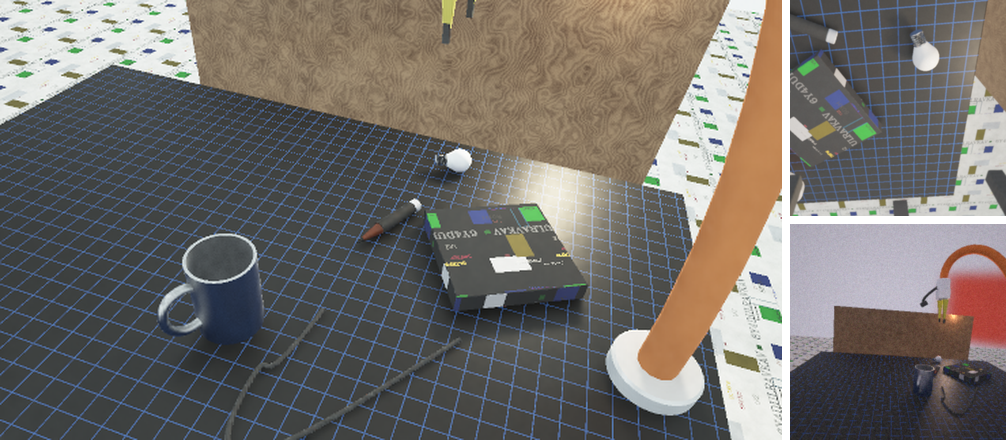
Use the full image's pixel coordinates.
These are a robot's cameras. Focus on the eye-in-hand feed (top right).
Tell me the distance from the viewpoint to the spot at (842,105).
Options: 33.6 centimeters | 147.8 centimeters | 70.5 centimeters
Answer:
33.6 centimeters
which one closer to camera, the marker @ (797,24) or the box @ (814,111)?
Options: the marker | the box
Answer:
the marker
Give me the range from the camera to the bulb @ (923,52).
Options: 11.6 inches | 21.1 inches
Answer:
11.6 inches
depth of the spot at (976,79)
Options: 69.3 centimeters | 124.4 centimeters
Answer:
124.4 centimeters
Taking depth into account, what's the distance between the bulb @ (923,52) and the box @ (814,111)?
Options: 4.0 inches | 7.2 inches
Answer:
7.2 inches
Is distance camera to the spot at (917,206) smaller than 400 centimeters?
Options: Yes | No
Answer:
Yes
